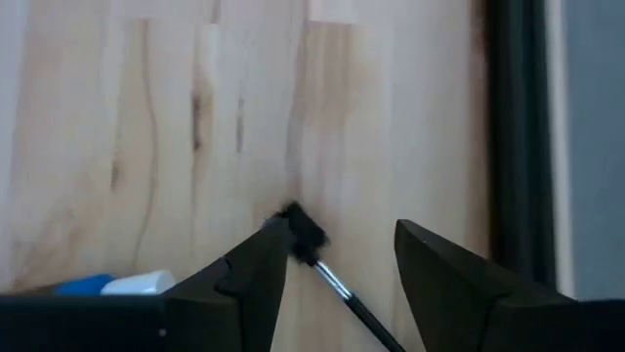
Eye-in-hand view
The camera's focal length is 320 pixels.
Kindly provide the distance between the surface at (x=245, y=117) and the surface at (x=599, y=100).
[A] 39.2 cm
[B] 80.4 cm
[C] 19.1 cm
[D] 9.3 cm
C
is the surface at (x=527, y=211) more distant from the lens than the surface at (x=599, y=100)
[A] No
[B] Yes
A
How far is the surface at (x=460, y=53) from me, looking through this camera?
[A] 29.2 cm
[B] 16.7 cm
B
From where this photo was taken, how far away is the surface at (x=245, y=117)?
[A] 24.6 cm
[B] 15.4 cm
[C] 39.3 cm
B
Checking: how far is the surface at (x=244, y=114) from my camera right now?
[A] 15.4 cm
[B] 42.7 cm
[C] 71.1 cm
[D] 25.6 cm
A
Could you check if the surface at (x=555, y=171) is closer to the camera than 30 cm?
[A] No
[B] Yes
B
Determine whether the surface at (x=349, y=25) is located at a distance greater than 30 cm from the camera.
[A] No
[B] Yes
A
